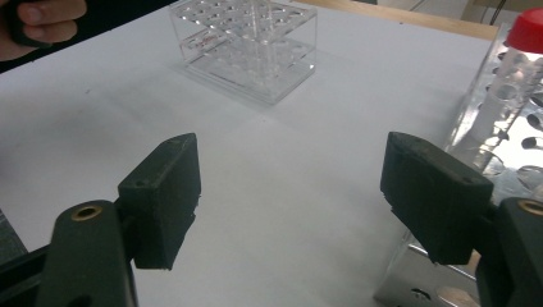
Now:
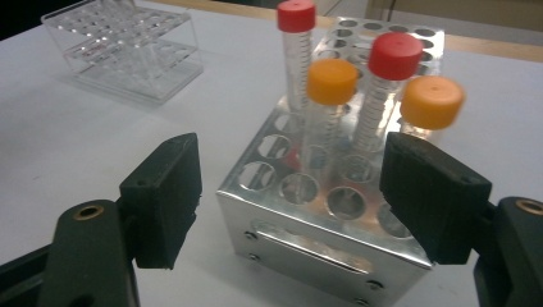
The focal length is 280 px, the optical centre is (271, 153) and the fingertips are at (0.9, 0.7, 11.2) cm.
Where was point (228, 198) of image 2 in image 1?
[420, 254]
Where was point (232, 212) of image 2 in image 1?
[415, 269]
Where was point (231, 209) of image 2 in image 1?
[416, 265]
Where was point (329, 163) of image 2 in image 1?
out of view
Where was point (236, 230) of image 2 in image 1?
[401, 284]
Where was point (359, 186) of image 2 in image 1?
out of view
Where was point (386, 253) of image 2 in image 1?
out of view
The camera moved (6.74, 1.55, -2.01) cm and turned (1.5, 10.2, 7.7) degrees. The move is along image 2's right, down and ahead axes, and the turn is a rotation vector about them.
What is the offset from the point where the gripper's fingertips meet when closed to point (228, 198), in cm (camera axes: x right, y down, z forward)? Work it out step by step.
In image 1: (420, 254)
Lens distortion: small
Corrected for the turn = (420, 254) rotated by (-1.5, -10.2, -7.7) degrees = (374, 238)
Parallax in x = 374 - 228 = 146 px
Pixels from centre = 374 - 271 = 103 px
Depth = (focal length * move right - pixels from centre * move ahead) / parallax = (280 * 6.74 - 103 * (-2.01)) / 146 = (1887.2 - (-207.03)) / 146 = 2094.23 / 146 = 14.3 cm
Right of the camera = (x - centre x) * depth / focal length = (228 - 271) * 14.3 / 280 = -2.2 cm
Down from the camera = (y - centre y) * depth / focal length = (198 - 153) * 14.3 / 280 = 2.3 cm
From the fingertips = (right, down, depth) - fingertips = (-2.2, 2.3, 14.3) - (0.9, 0.7, 11.2) = (-3.1, 1.6, 3.1) cm
Would the fingertips close on that exact spot? no
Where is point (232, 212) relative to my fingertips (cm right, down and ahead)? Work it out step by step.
In image 1: (415, 269)
Lens distortion: small
Corrected for the turn = (415, 269) rotated by (-1.5, -10.2, -7.7) degrees = (371, 253)
Parallax in x = 371 - 232 = 139 px
Pixels from centre = 371 - 271 = 100 px
Depth = (focal length * move right - pixels from centre * move ahead) / parallax = (280 * 6.74 - 100 * (-2.01)) / 139 = (1887.2 - (-201)) / 139 = 2088.2 / 139 = 15.0 cm
Right of the camera = (x - centre x) * depth / focal length = (232 - 271) * 15.0 / 280 = -2.1 cm
Down from the camera = (y - centre y) * depth / focal length = (212 - 153) * 15.0 / 280 = 3.2 cm
From the fingertips = (right, down, depth) - fingertips = (-2.1, 3.2, 15.0) - (0.9, 0.7, 11.2) = (-3.0, 2.5, 3.8) cm
Would the fingertips close on that exact spot? no
